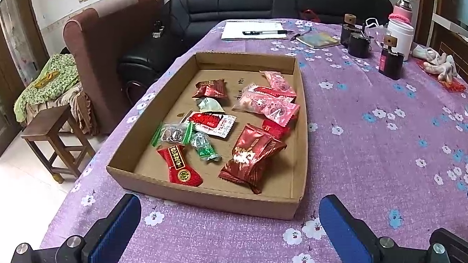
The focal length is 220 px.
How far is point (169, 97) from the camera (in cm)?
34.2
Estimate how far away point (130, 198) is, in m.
0.096
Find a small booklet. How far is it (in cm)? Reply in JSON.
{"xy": [318, 40], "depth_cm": 53.4}
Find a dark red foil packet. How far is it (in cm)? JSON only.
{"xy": [181, 173], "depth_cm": 22.8}
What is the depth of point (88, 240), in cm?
6.3
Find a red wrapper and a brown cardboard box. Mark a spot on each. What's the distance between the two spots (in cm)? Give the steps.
Red wrapper: at (255, 144), depth ≈ 22.2 cm
Brown cardboard box: at (136, 166), depth ≈ 25.5 cm
Gap across the image ≈ 14.9 cm
Depth gap = 25.5 − 22.2 = 3.3 cm
Total distance = √(gap across the image² + depth gap²) = √(14.9² + 3.3²) = 15.3 cm
